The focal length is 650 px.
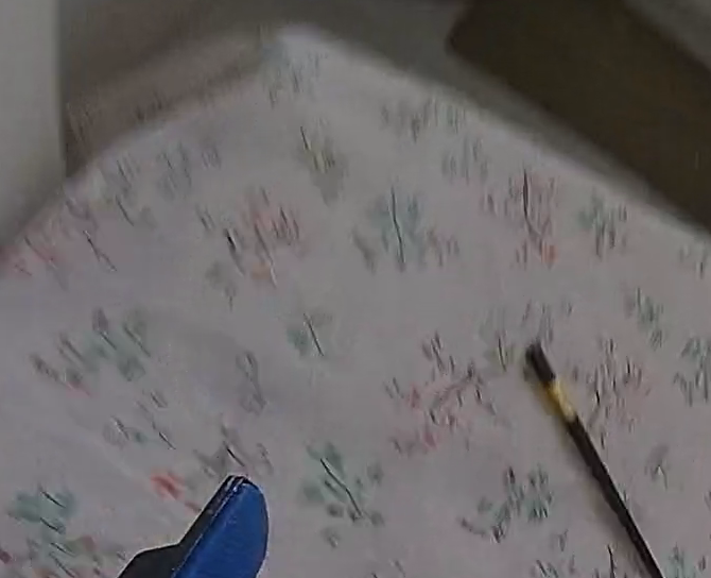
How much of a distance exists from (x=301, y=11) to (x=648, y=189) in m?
0.512

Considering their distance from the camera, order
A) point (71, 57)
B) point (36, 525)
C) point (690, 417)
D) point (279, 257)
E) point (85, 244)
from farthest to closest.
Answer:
point (71, 57) → point (690, 417) → point (279, 257) → point (85, 244) → point (36, 525)

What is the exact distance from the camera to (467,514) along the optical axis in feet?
0.962

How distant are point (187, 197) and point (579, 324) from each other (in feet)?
0.723

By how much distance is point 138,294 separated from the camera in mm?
288

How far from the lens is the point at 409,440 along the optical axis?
30.0 centimetres

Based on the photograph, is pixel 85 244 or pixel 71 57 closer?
pixel 85 244

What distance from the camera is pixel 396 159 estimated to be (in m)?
0.354

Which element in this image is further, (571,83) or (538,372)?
(571,83)

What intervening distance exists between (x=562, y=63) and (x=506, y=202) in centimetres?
60.1

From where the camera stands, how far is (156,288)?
0.958ft

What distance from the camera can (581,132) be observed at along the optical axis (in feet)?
2.668

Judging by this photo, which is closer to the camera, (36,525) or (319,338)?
(36,525)

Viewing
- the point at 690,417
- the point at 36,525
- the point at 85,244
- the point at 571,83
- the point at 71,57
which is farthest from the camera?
the point at 571,83

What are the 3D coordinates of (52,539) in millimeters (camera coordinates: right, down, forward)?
(-129, 97, 234)

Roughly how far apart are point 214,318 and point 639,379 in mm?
235

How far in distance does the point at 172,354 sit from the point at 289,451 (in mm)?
66

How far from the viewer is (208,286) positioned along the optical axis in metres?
0.300

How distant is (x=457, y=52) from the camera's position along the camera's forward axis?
0.795 metres

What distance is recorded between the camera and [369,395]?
302mm

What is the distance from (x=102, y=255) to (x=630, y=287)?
0.959 ft

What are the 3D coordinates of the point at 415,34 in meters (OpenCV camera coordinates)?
(0.065, -0.320, 0.784)

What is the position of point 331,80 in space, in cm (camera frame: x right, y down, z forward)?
(-1.7, -11.7, 35.9)
